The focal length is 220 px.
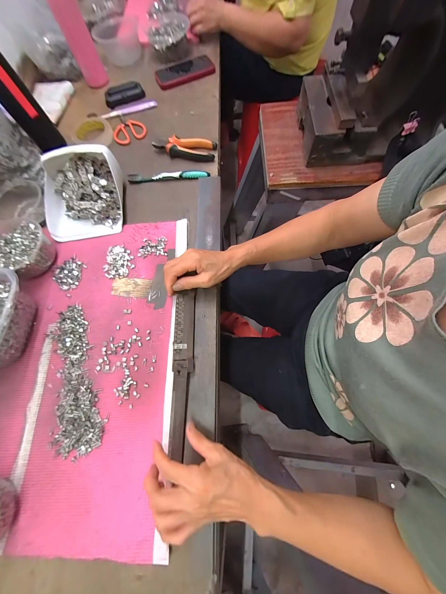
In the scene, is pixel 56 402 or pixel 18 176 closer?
pixel 56 402

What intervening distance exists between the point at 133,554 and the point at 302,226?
0.538m

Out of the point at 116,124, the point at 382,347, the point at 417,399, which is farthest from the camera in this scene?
the point at 116,124

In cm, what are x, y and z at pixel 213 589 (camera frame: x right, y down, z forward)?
(-1.1, 36.8, 27.9)

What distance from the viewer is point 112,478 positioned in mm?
317

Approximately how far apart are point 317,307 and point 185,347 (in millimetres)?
295

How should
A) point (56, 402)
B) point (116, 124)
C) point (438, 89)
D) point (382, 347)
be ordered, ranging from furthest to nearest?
1. point (116, 124)
2. point (438, 89)
3. point (56, 402)
4. point (382, 347)

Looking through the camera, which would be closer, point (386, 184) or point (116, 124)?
point (386, 184)

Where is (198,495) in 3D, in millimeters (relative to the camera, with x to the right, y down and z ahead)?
(-28, 226, 254)

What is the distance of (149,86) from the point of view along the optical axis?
0.713 m

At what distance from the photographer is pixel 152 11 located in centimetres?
75.0

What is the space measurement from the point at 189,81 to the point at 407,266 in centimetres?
77.3

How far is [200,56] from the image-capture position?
27.16 inches

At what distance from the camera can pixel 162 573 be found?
0.942ft

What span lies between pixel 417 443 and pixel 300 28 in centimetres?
109.1

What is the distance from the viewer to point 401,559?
0.773 feet

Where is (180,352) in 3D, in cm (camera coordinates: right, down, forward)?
(-7.0, 9.1, 36.3)

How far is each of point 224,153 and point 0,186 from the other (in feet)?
4.187

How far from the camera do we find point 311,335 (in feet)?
1.458

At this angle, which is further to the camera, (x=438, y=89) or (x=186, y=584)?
(x=438, y=89)

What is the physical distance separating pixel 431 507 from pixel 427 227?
261 mm

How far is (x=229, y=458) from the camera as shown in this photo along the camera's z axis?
0.285 m

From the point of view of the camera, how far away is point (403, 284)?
23.1cm
